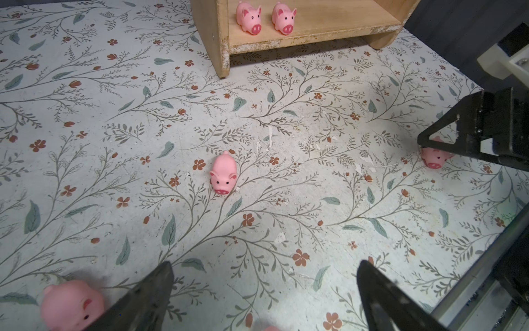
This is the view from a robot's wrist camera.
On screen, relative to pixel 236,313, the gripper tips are higher.
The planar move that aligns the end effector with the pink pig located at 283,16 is 3.4 cm to the right and 15.1 cm up.
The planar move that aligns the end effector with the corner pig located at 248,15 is 1.9 cm to the left and 14.9 cm up.
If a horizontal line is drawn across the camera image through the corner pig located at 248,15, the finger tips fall below it.
